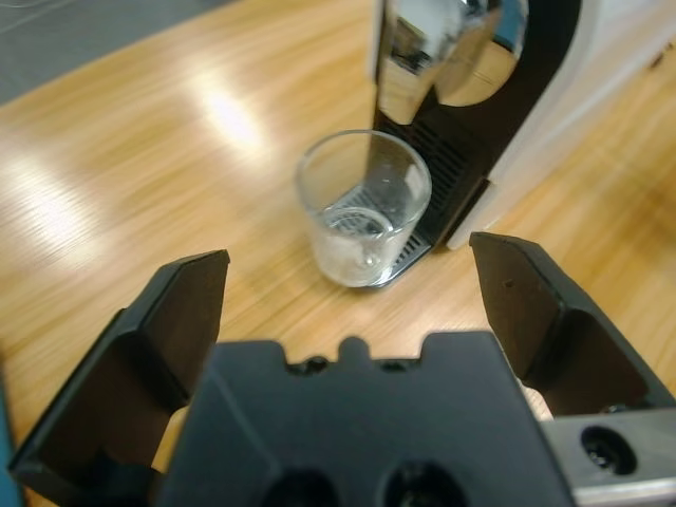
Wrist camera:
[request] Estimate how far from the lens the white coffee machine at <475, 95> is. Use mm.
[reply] ~134 millimetres
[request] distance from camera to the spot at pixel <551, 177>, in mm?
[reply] ~316 millimetres
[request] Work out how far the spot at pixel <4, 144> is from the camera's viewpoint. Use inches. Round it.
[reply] ~12 inches
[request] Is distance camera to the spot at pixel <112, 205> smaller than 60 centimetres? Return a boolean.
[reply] true
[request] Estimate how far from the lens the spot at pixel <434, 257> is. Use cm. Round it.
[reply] ~27 centimetres
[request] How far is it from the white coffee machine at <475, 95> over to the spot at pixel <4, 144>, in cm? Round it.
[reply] ~43 centimetres
